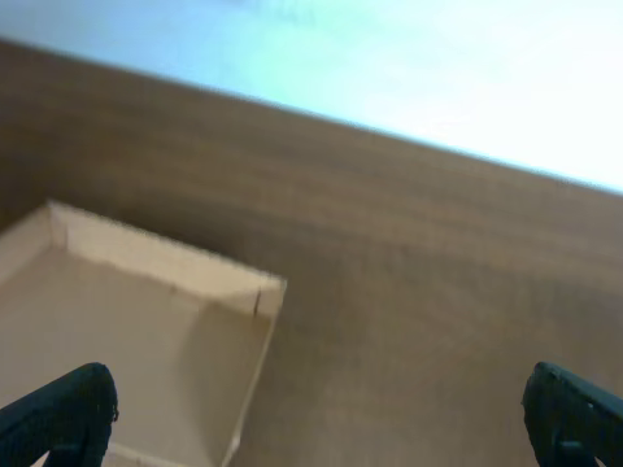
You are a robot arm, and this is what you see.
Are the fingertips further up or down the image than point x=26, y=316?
down
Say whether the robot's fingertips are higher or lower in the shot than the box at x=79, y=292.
lower
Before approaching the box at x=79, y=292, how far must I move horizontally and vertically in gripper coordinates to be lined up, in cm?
22 centimetres left, 14 centimetres down
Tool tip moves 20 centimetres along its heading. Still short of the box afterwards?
yes
